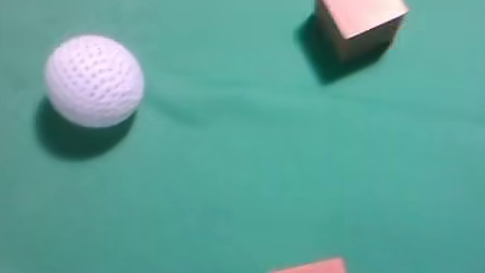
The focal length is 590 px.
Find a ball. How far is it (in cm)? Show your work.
Position in the image: (94, 80)
Opposite edges: (94, 35), (94, 128)
Span in pixels = 128 - 35 = 93 px
Real span ~ 4.1 cm
Depth = focal length * real span / span in pixels = 590 * 4.1 / 93 = 26.0 cm
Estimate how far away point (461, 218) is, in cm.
28.4
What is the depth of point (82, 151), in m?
0.28
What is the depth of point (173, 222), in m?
0.28
